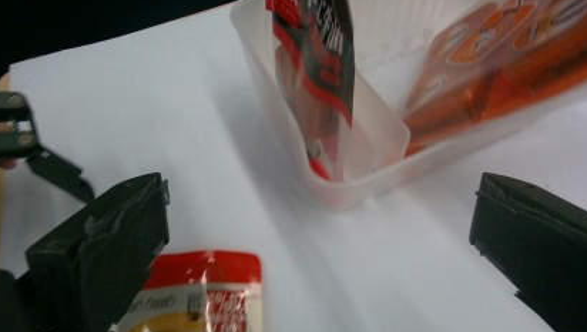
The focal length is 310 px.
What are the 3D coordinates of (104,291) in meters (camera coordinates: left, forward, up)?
(0.037, 0.060, -0.025)

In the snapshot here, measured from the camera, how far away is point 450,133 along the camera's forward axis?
196 millimetres

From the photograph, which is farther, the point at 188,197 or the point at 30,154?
the point at 188,197

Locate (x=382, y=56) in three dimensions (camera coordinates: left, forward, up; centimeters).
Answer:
(-8.8, 30.4, 10.8)

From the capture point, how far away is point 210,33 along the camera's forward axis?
351mm

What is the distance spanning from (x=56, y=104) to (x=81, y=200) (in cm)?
19.1

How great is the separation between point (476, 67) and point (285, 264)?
0.173 meters

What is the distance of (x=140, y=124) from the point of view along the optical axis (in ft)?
0.911

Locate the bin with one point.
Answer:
(361, 171)

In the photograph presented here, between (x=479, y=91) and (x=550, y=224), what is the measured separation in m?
0.144

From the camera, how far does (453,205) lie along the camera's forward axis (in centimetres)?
21.8

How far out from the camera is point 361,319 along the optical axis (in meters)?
0.182

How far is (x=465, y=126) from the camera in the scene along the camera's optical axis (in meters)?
0.188

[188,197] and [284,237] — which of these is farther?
[188,197]

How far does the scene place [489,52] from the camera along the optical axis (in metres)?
0.190

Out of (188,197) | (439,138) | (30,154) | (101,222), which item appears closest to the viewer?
(101,222)

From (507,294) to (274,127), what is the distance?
7.64 inches

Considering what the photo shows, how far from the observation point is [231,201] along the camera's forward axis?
229 millimetres
